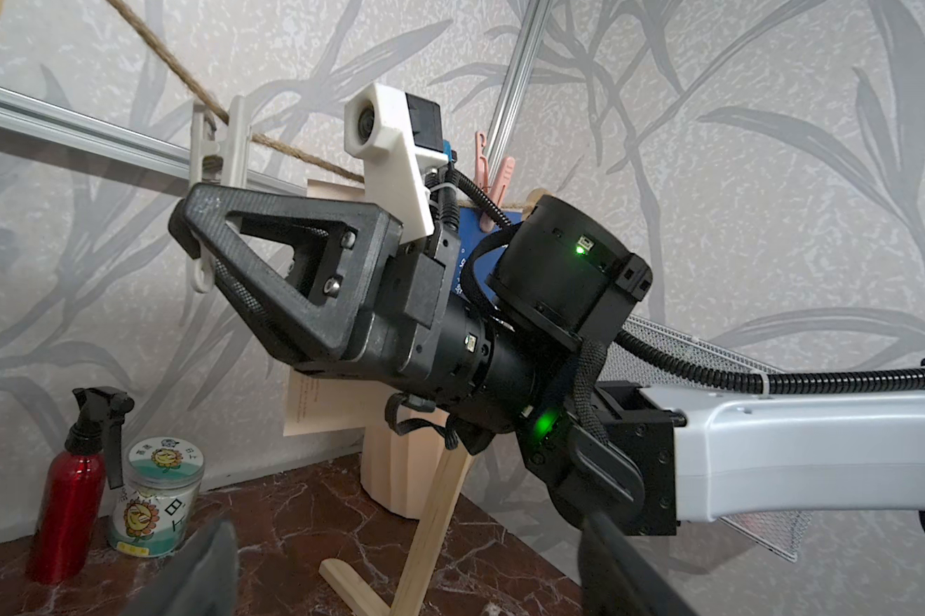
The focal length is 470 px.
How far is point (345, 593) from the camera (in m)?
0.529
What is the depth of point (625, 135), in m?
0.805
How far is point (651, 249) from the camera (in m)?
0.760
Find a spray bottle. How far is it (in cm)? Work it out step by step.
Position in the image: (75, 478)
Edge pixels: (51, 584), (113, 387)
Span in pixels = sqrt((113 - 51)^2 + (584 - 387)^2) = 207 px
Physical span: about 19.0 cm
Distance from the camera = focal length * physical span / span in pixels = 470 * 19.0 / 207 = 43.1 cm
